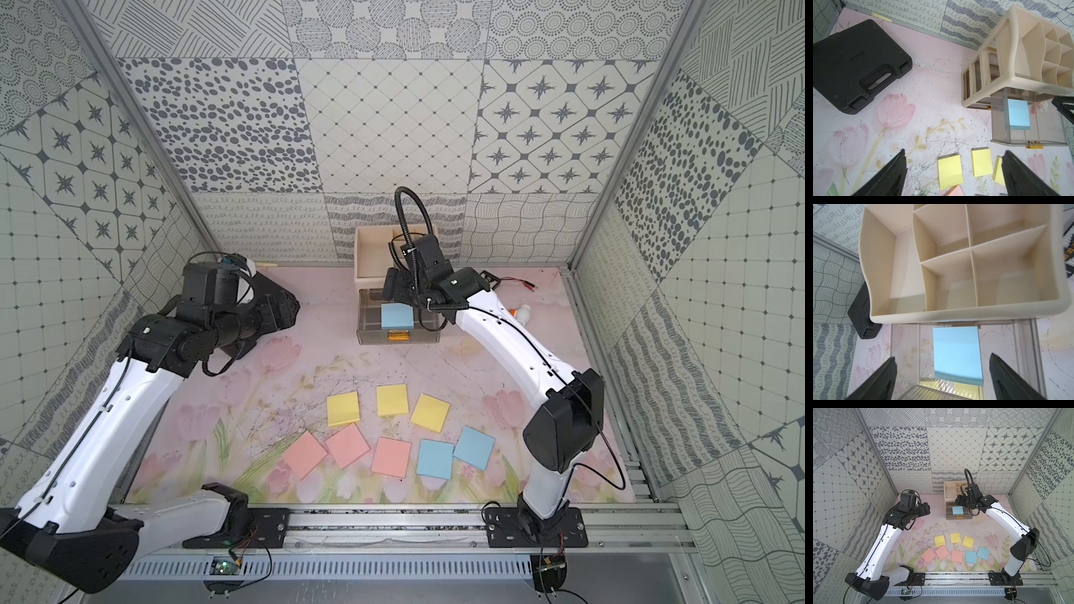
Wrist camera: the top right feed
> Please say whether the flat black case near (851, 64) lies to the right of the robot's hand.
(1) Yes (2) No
(2)
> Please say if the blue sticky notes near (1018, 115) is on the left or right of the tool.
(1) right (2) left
(1)
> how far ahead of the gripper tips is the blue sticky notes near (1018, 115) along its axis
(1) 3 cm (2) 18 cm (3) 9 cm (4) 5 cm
(2)
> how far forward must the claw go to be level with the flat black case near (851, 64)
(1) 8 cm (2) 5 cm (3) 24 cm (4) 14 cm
(3)
